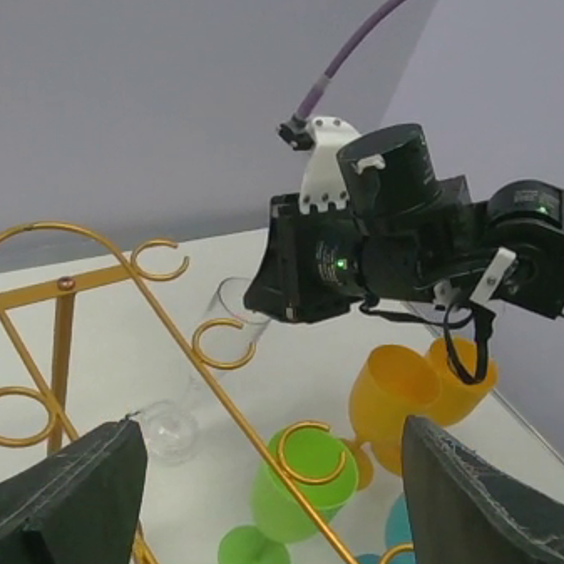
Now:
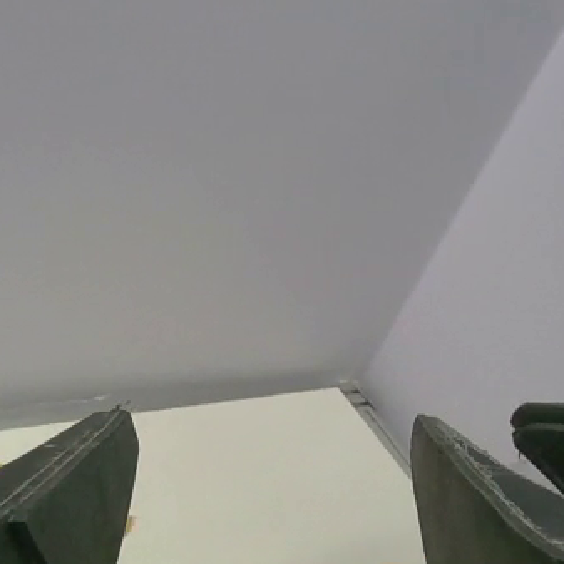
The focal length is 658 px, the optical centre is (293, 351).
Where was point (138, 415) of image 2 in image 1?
[136, 249]
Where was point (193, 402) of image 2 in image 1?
[184, 237]
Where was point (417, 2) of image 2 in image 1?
out of view
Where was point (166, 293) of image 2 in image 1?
[153, 120]
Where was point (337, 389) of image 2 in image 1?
hidden
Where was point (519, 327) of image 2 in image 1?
[493, 136]
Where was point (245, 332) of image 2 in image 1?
[229, 161]
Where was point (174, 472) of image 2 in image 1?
[179, 296]
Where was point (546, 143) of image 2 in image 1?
out of view
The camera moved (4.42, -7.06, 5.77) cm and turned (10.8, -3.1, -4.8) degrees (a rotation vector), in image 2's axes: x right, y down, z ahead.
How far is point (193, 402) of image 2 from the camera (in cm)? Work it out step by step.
Same point in image 1: (184, 237)
Lens distortion: small
Corrected for the turn = (184, 237) rotated by (-10.8, 3.1, 4.8) degrees = (226, 355)
Parallax in y = 355 - 402 = -47 px
Pixels from centre = 355 - 351 = 4 px
Depth = (focal length * move down - pixels from centre * move ahead) / parallax = (658 * (-7.06) - 4 * 5.77) / (-47) = (-4645.48 - 23.08) / (-47) = -4668.56 / (-47) = 99.3 cm
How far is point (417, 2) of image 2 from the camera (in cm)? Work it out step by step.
Same point in image 1: out of view, so can't triangulate
Depth: about 69.6 cm
